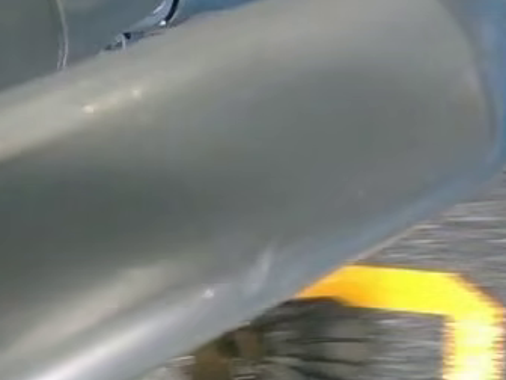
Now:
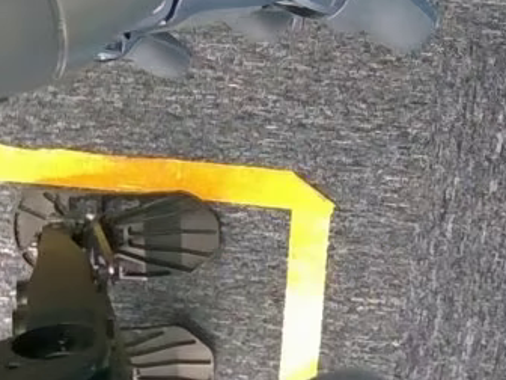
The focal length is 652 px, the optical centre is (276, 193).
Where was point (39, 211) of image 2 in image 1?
hidden
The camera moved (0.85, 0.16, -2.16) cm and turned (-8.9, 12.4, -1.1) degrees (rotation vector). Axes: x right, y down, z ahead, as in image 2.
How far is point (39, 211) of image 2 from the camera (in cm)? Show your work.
Match in image 1: hidden, so can't triangulate
Estimated depth ≈ 44.4 cm
